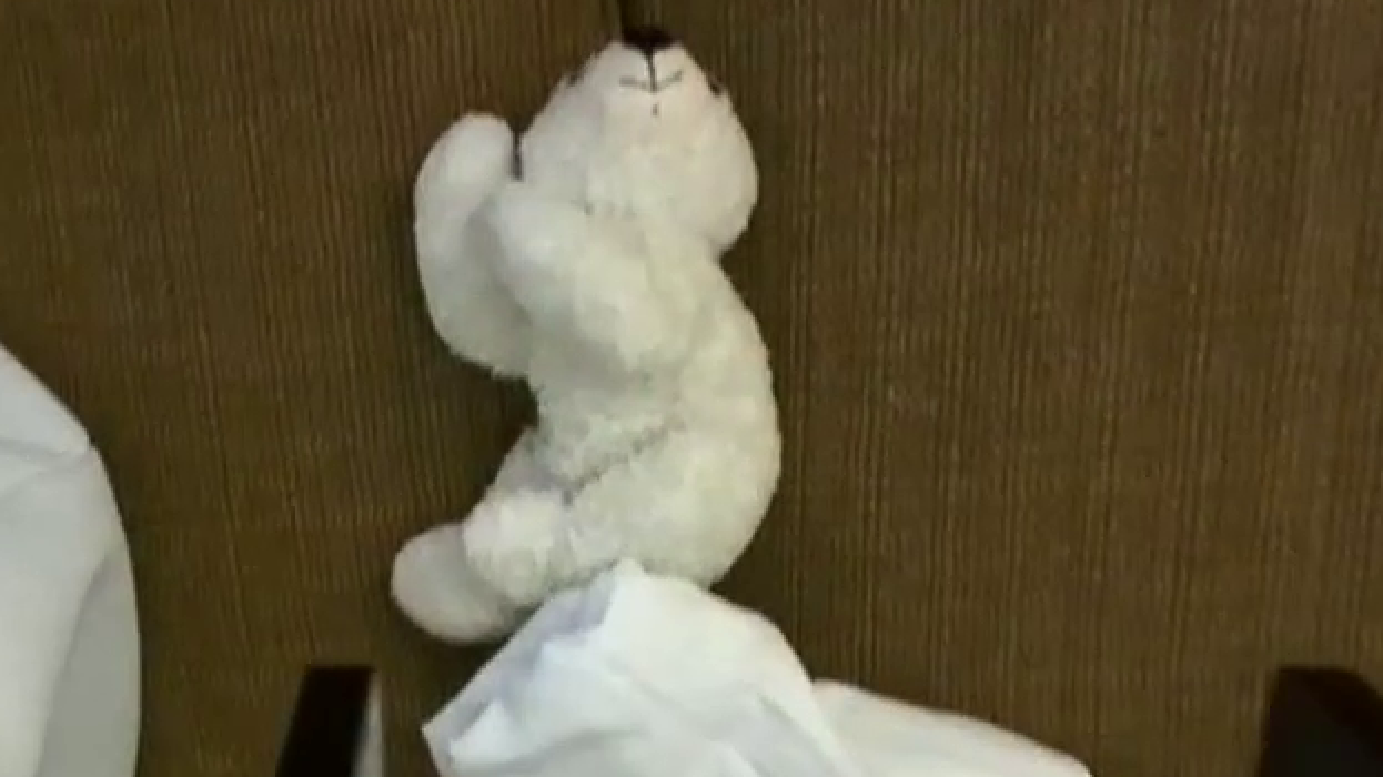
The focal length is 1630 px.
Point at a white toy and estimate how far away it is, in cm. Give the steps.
Location: (582, 212)
Endpoints: (584, 65), (584, 582)
Size in pixels = 582 - 65 = 517 px
True size ≈ 14.9 cm
Distance = focal length × true size / size in pixels = 1630 × 14.9 / 517 = 47.0 cm
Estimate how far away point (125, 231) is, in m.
0.530
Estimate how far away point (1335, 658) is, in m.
0.491
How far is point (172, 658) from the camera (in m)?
0.563
